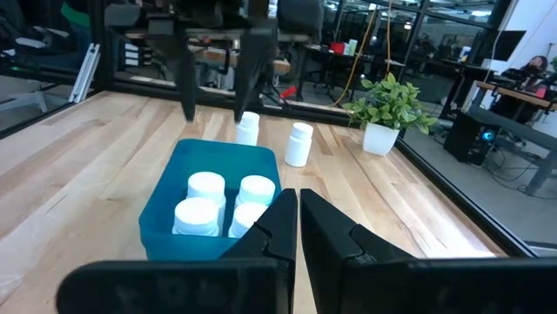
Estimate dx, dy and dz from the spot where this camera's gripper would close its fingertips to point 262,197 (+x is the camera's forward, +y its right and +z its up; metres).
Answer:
(0.127, -0.023, -0.016)

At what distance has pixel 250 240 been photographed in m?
0.07

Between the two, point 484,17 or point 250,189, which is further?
point 484,17

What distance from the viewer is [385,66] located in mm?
3726

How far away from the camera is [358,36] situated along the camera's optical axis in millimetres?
3703

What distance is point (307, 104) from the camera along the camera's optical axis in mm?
790

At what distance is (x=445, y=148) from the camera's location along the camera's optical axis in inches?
134.94

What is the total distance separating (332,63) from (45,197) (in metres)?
3.73

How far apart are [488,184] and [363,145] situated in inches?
110.77

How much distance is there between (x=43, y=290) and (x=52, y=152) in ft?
0.81

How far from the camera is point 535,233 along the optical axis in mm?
2090

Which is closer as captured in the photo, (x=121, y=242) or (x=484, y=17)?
(x=121, y=242)

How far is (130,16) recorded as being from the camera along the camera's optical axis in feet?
0.78

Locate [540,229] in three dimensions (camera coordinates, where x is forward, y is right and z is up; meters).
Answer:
(2.139, 2.014, -0.559)

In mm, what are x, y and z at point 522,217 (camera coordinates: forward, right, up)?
(2256, 1979, -492)

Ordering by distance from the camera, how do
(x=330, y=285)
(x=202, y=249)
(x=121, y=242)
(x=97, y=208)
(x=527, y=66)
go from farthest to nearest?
(x=527, y=66) → (x=97, y=208) → (x=121, y=242) → (x=202, y=249) → (x=330, y=285)

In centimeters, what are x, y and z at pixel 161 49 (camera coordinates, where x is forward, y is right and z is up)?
(24.5, -10.0, 9.3)

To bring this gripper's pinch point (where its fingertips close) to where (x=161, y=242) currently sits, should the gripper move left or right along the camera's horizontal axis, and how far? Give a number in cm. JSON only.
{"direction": "left", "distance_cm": 9.8}

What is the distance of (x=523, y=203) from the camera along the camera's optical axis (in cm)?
247.9

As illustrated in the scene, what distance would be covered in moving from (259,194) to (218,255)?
0.187 feet

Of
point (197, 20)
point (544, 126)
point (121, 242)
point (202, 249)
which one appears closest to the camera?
point (202, 249)

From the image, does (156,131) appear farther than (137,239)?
Yes

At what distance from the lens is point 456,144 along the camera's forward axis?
326.2cm

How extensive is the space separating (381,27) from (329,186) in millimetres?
3863

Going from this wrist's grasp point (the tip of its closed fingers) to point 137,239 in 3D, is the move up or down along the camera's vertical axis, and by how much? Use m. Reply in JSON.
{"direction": "down", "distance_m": 0.067}

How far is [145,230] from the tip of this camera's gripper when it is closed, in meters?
0.16

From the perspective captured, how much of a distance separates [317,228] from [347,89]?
396.8 centimetres
